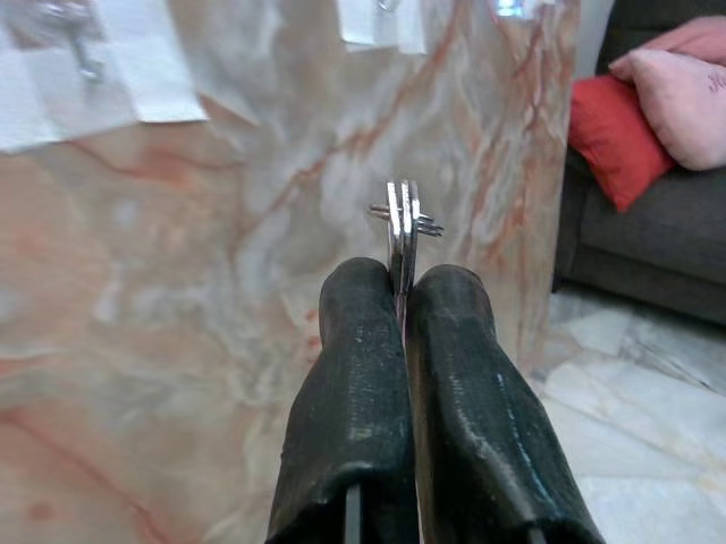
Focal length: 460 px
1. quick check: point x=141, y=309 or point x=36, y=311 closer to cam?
Point x=36, y=311
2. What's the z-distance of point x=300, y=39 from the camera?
27.1 centimetres
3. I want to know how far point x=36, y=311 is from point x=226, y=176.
11.2 centimetres
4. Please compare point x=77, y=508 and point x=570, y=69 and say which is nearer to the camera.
Point x=77, y=508
